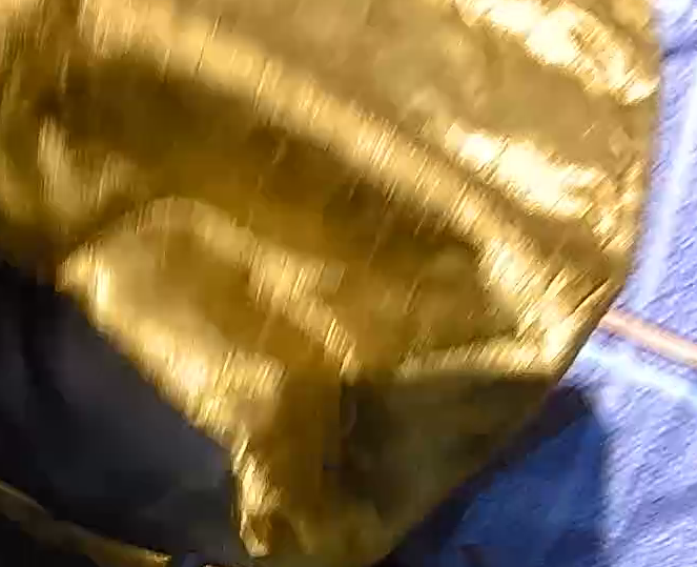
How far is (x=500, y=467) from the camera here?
18.9 centimetres

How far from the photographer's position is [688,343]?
0.622ft

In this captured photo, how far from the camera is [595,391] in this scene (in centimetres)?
19.0

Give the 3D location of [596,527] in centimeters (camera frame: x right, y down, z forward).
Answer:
(7.9, 7.4, 18.2)

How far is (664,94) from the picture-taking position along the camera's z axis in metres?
0.211

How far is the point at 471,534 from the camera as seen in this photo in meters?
0.186

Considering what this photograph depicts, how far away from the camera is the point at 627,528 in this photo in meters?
0.181

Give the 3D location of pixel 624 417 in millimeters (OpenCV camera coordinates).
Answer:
(87, 39, 187)

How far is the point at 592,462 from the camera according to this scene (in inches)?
7.33

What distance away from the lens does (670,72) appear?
213 mm

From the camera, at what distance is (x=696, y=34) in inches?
8.52
